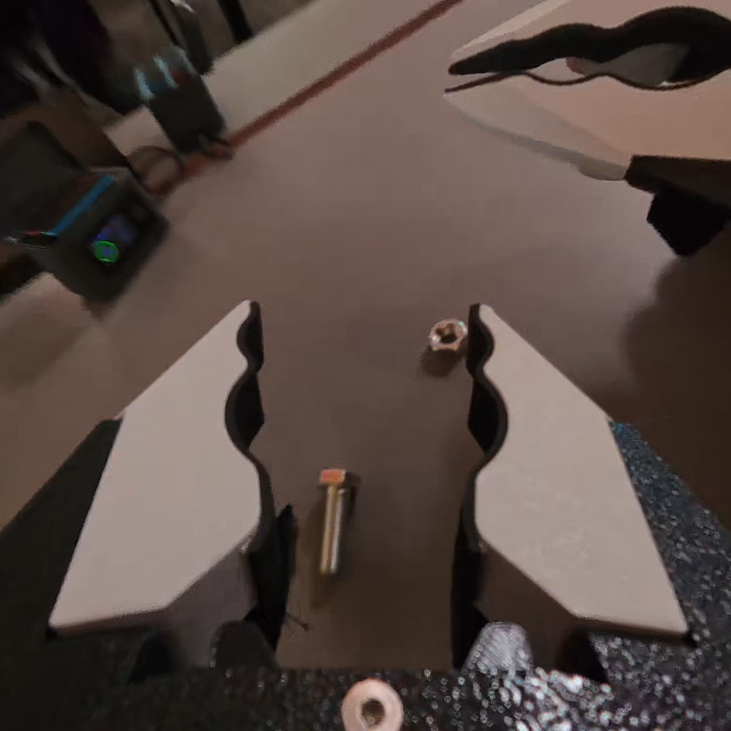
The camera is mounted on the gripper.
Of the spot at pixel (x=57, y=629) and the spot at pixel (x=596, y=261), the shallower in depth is the spot at pixel (x=57, y=629).
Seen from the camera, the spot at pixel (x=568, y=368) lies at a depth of 214 millimetres.
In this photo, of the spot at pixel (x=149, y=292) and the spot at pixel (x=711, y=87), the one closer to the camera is the spot at pixel (x=711, y=87).
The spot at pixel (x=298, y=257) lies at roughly 308 millimetres from the camera.
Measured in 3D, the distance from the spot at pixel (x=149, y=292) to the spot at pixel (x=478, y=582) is 312 millimetres.
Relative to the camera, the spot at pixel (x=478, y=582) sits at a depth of 74 millimetres.
